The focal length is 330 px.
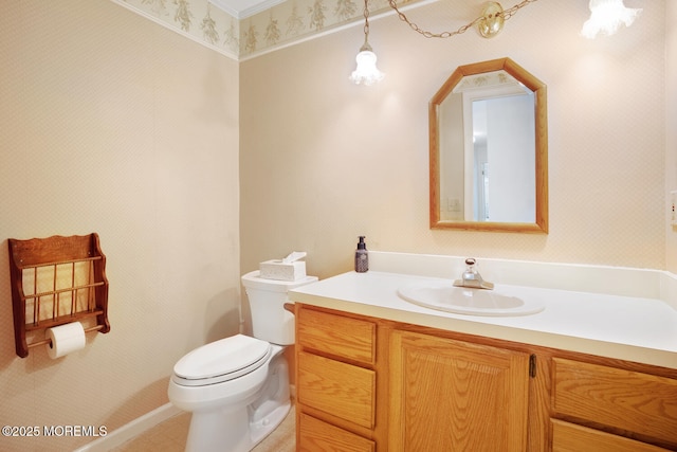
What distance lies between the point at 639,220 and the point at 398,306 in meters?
0.97

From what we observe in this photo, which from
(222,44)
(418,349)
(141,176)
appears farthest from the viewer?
(222,44)

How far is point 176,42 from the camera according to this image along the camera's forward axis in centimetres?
194

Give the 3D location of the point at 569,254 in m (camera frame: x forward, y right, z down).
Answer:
(1.35, 0.94, 0.12)

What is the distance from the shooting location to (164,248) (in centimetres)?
191

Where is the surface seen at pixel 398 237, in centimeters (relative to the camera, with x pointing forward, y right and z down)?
(172, 31, 6)

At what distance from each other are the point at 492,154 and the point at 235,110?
1.70 metres

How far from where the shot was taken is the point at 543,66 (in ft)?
4.50

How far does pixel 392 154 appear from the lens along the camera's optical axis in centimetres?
172

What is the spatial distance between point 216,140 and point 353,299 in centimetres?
154

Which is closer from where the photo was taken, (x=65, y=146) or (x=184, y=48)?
(x=65, y=146)

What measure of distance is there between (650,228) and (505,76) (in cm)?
81

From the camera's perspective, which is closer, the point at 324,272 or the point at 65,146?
the point at 65,146

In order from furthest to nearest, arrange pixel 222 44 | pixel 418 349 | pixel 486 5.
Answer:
pixel 222 44
pixel 486 5
pixel 418 349

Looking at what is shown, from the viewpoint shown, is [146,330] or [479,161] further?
[146,330]

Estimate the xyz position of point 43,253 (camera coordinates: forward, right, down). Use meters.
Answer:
(1.43, -1.27, 0.12)

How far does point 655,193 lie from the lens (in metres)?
1.21

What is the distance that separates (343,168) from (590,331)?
1340mm

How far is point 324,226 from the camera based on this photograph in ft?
6.44

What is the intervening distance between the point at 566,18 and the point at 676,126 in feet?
1.93

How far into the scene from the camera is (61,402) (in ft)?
4.92

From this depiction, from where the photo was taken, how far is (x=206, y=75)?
2109 mm

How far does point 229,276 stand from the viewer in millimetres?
2293
